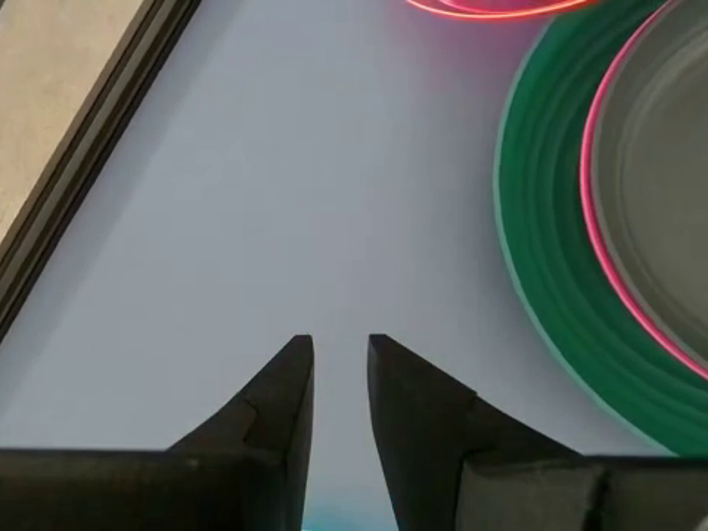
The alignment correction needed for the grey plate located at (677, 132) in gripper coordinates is 5.8 in right and 1.7 in up.
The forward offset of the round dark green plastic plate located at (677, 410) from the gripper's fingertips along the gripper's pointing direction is 2.4 in.
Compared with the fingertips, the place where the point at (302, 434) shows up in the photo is lower.
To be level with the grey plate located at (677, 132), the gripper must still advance 4.2 in.
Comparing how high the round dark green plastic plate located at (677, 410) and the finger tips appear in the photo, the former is lower.
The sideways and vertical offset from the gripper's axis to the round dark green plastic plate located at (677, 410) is 5.6 in right and 2.4 in down.
